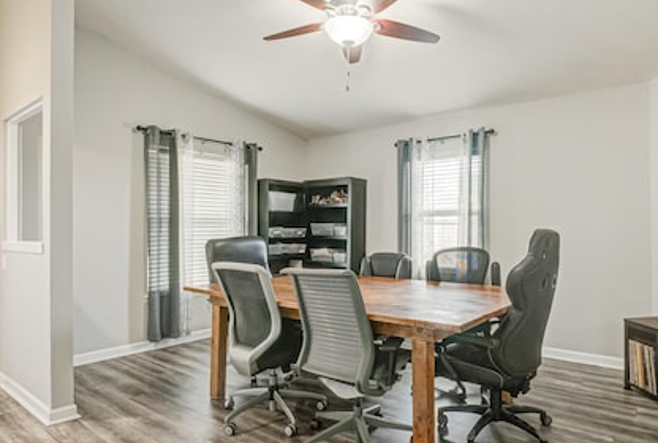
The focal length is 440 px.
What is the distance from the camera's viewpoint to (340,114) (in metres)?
5.12

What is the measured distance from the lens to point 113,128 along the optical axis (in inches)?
175

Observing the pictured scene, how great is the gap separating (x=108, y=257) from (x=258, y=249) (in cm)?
162

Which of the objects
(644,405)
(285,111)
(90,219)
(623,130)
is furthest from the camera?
(285,111)

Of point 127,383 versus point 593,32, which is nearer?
point 593,32

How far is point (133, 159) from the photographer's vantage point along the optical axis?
4.57m

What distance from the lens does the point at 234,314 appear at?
2.77 meters

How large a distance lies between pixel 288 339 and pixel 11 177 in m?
2.59

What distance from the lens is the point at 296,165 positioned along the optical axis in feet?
19.9

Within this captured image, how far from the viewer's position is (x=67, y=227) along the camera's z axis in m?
3.01

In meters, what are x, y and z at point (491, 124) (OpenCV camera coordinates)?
(1.66, -0.98, 4.33)

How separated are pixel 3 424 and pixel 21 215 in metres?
1.60

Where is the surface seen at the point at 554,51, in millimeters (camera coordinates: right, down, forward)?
(1736, -1299, 3244)

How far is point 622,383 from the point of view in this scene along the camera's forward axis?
3150 mm

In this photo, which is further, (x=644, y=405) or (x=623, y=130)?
(x=623, y=130)

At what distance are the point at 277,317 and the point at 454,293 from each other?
4.01 feet

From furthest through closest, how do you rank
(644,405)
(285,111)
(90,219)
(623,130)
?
(285,111), (90,219), (623,130), (644,405)

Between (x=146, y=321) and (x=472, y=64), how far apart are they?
394 centimetres

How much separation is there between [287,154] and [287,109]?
2.62 ft

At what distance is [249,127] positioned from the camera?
549 centimetres

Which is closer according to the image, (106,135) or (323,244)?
(106,135)

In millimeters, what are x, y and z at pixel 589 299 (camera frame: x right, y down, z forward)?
(2351, 705, 3708)

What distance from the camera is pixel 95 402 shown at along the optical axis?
3.21 metres
